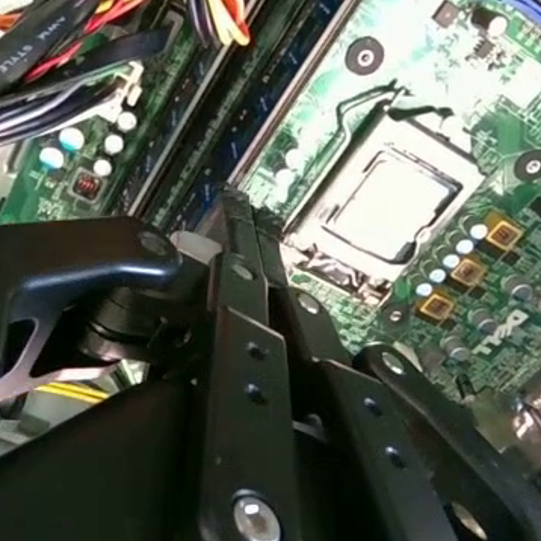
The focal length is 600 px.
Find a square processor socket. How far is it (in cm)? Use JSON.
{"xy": [404, 180], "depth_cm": 20.4}
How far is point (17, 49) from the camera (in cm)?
12.6
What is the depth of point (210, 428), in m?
0.073
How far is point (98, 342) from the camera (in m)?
0.109
